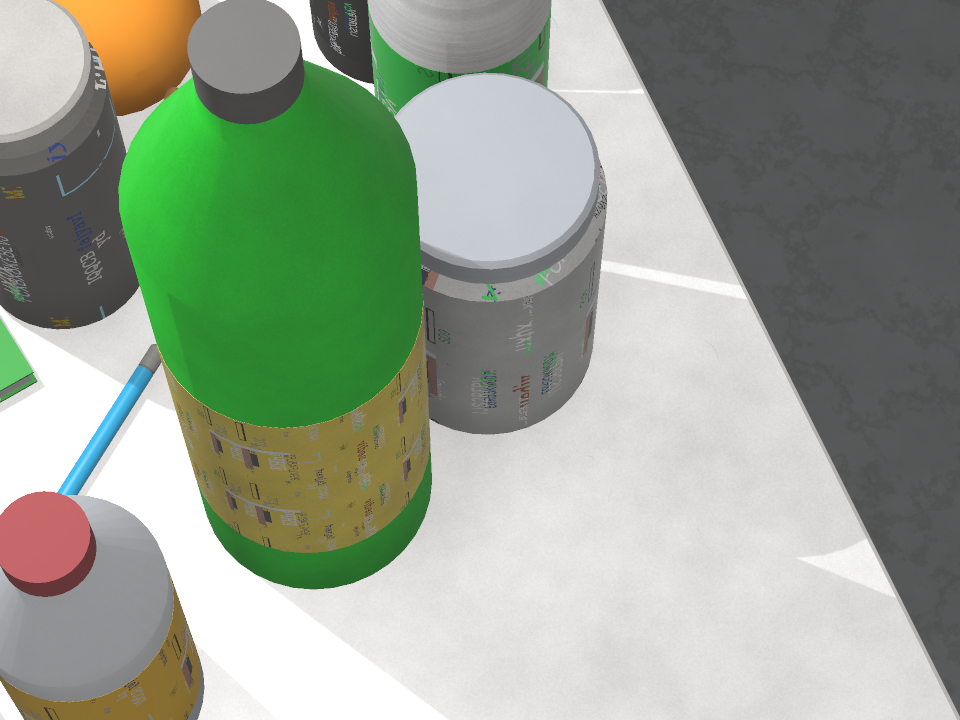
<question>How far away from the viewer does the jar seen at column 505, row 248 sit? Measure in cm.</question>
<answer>80 cm</answer>
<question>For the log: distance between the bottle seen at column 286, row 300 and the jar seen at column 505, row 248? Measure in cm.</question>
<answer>13 cm</answer>
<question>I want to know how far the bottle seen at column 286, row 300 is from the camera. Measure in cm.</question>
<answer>69 cm</answer>
